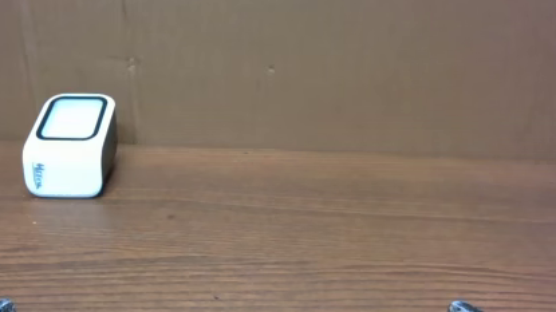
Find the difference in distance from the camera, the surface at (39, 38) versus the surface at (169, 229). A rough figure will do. 13 centimeters.
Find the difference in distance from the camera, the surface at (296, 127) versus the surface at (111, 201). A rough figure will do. 16 centimeters.
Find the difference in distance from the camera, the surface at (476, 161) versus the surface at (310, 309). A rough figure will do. 30 centimeters.
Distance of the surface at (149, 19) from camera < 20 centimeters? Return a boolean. False
